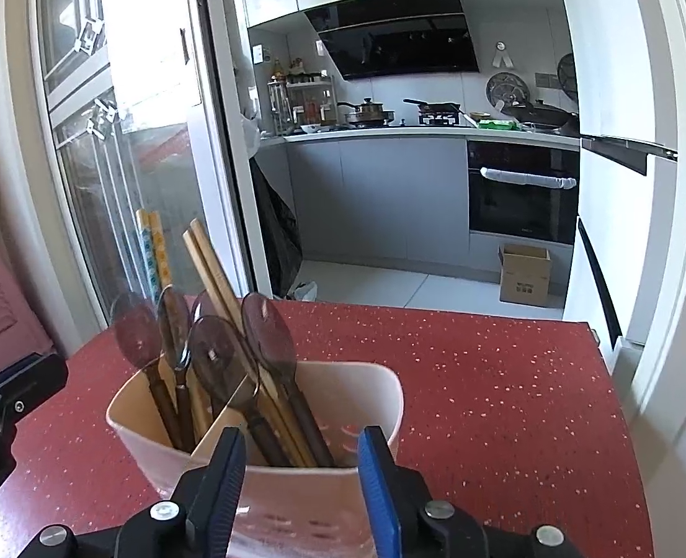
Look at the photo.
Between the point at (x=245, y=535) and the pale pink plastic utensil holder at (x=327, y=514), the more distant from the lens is the point at (x=245, y=535).
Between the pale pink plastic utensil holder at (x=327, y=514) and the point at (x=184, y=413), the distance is 113 mm.
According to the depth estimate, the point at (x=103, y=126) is 688 mm from the camera.
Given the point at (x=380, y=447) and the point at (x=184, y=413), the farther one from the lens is the point at (x=184, y=413).
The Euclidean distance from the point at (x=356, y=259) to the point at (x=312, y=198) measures 437 mm.
